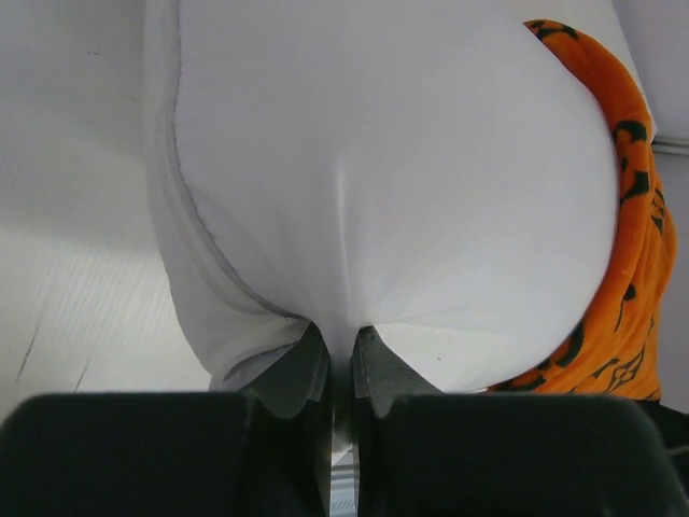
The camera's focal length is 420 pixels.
the point at (130, 303) vs the point at (113, 22) farther: point at (130, 303)
nearest to cam (the point at (96, 345)|the point at (83, 147)): point at (83, 147)
distance from camera to the point at (59, 91) (mm): 265
distance camera to the point at (44, 351) (mm): 320
3D dist the point at (96, 345) to the point at (83, 147) (mm): 155
the point at (113, 22) / the point at (59, 91) distance (mm): 55
camera depth of the point at (117, 313) (mm): 340
